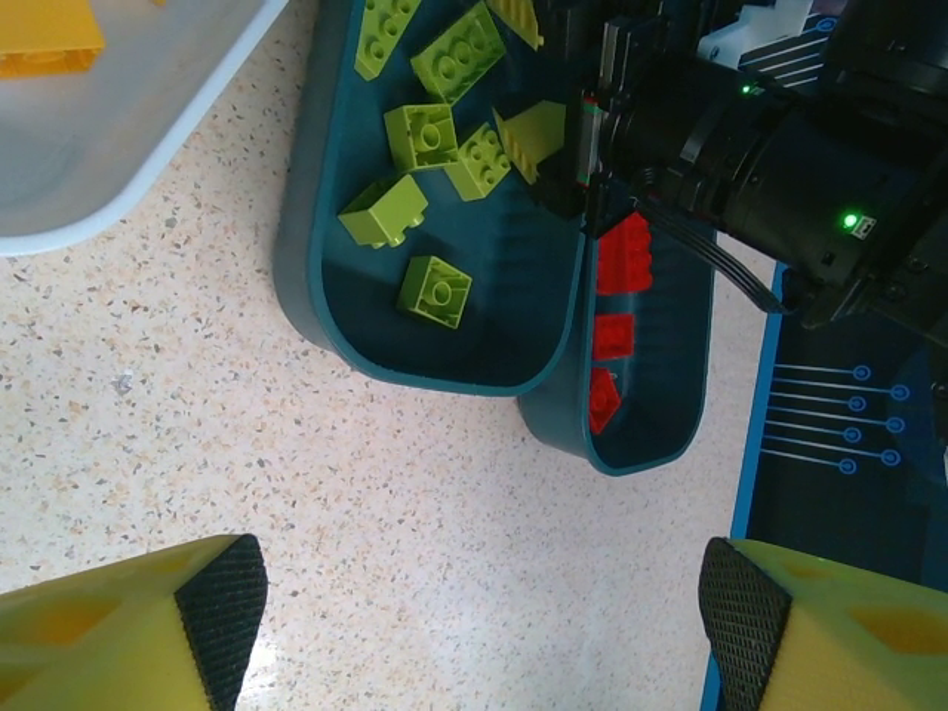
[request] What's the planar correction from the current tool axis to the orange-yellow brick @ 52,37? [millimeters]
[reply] left: 142 millimetres, up: 80 millimetres
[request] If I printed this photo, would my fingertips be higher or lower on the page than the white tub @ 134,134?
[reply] lower
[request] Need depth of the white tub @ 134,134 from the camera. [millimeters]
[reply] 213 millimetres
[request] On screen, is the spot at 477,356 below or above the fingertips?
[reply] above
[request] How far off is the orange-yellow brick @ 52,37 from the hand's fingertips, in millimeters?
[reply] 218 millimetres
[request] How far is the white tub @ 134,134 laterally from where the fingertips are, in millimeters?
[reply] left: 131 millimetres
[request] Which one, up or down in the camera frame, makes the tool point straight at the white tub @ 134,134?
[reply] up
